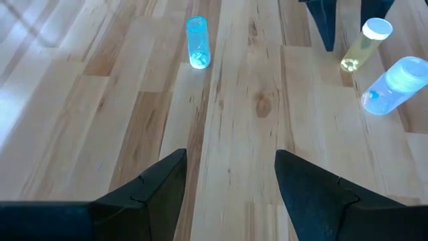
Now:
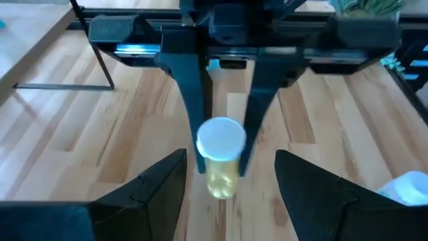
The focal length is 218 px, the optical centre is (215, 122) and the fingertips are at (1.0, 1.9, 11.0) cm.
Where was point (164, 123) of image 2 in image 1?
[153, 23]
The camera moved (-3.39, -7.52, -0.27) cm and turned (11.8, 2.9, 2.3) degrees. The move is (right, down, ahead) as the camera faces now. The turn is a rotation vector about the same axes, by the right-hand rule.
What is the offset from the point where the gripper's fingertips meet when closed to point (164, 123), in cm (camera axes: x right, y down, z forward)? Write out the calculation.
In image 1: (153, 23)
Lens distortion: small
With the camera's turn undone = (153, 23) rotated by (-11.8, -2.9, -2.3) degrees = (143, 75)
Parallax in y = 75 - 123 = -48 px
Pixels from centre = 75 - 122 = -47 px
Depth = (focal length * move down - pixels from centre * move ahead) / parallax = (218 * (-7.52) - (-47) * (-0.27)) / (-48) = (-1639.36 - 12.69) / (-48) = -1652.05 / (-48) = 34.4 cm
Right of the camera = (x - centre x) * depth / focal length = (164 - 215) * 34.4 / 218 = -8.0 cm
Down from the camera = (y - centre y) * depth / focal length = (123 - 122) * 34.4 / 218 = 0.2 cm
Offset = (right, down, depth) - fingertips = (-8.0, 0.2, 34.4) - (1.0, 1.9, 11.0) = (-9.0, -1.7, 23.4) cm
Would the fingertips close on that exact spot? no
